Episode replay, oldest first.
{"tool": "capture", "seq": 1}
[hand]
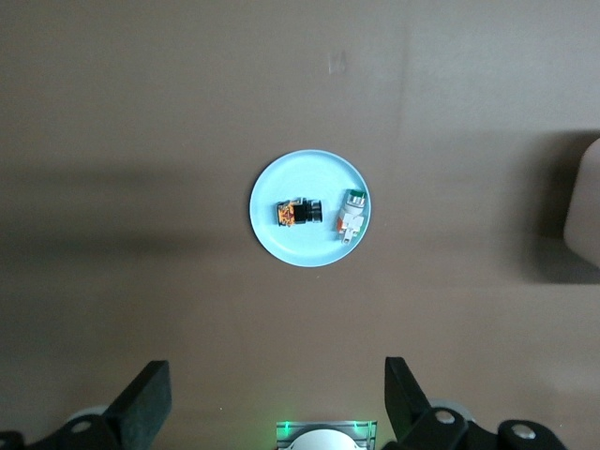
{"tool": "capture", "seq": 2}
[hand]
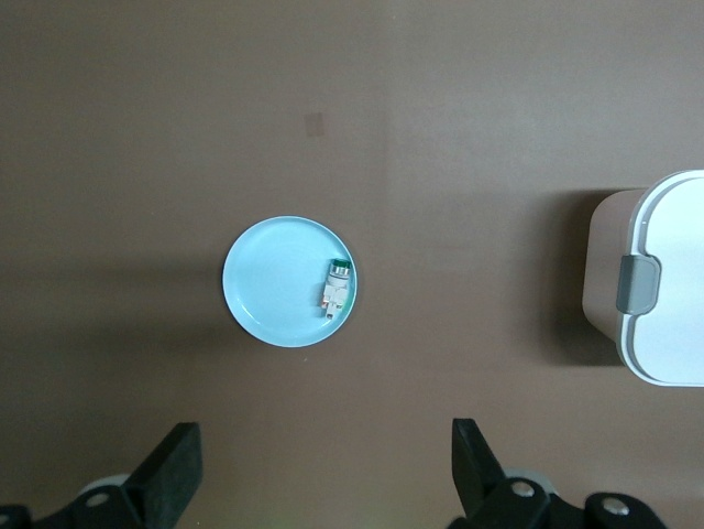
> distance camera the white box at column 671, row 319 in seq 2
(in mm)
459
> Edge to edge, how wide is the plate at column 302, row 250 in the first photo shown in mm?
187
